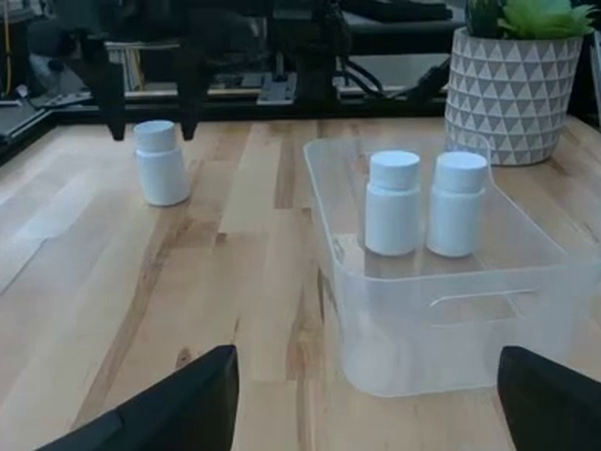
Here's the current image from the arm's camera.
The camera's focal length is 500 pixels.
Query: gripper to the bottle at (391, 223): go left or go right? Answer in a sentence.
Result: I'd say right.
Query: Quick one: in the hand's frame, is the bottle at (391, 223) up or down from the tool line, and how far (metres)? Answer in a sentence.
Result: It's 0.036 m down.
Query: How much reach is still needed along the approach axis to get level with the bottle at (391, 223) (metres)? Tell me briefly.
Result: 0.290 m forward.
